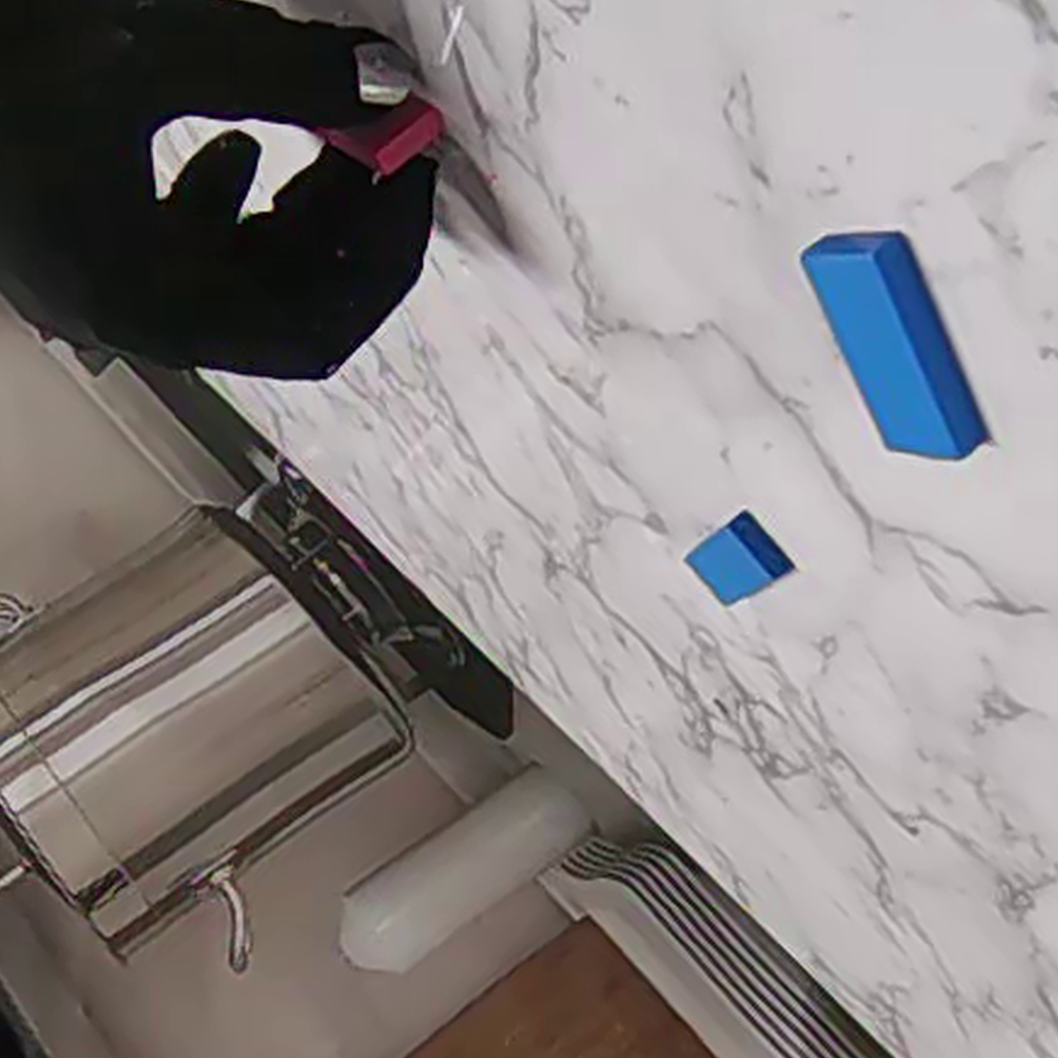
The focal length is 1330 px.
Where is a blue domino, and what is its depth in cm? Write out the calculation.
Position in the image: (862, 266)
Endpoints: (846, 234), (951, 458)
Size in pixels = √((951 - 846)² + (458 - 234)²) = 247 px
Real size ≈ 4.5 cm
Depth = focal length · real size / size in pixels = 1330 · 4.5 / 247 = 24.2 cm
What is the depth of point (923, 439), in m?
0.246
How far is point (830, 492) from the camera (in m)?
0.302
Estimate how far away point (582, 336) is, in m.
0.354
